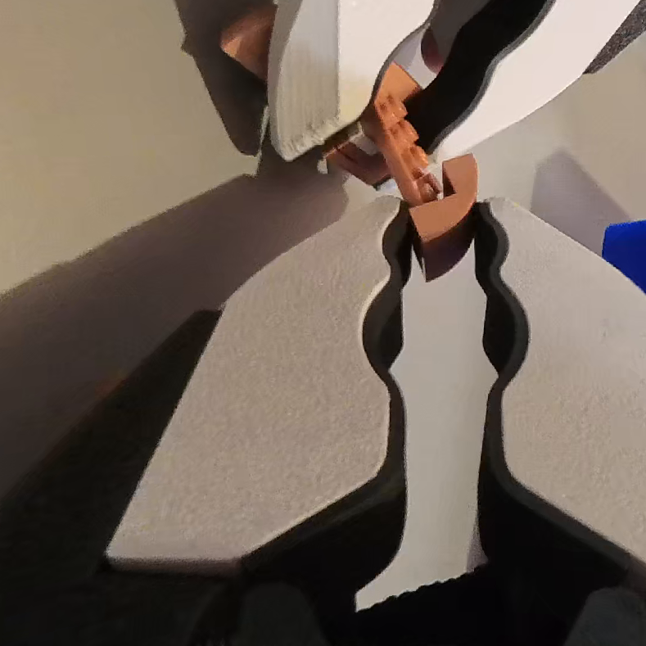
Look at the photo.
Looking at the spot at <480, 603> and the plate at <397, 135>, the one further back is the spot at <480, 603>.
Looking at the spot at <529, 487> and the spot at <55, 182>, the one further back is the spot at <55, 182>.
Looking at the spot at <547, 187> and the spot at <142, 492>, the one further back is the spot at <547, 187>.
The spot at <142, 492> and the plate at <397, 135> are 8.6 cm apart.
